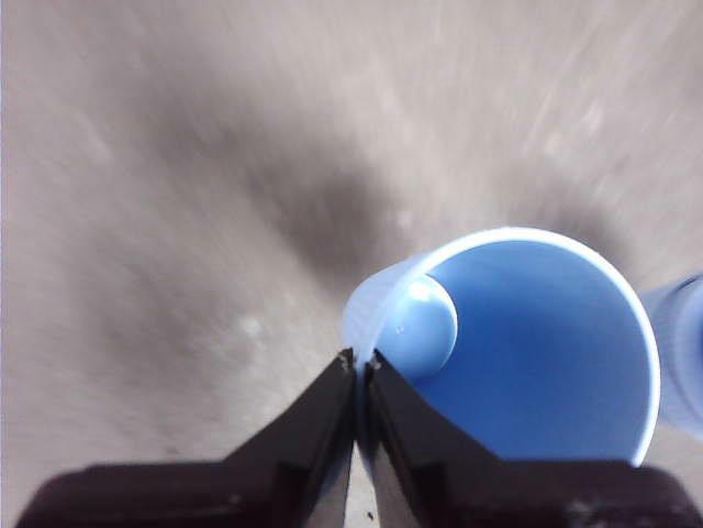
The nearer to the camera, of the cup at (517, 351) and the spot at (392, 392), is the spot at (392, 392).
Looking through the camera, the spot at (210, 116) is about 34.3 cm away.
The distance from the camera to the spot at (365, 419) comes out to 11.7 cm.
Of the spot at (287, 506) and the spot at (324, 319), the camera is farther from the spot at (324, 319).
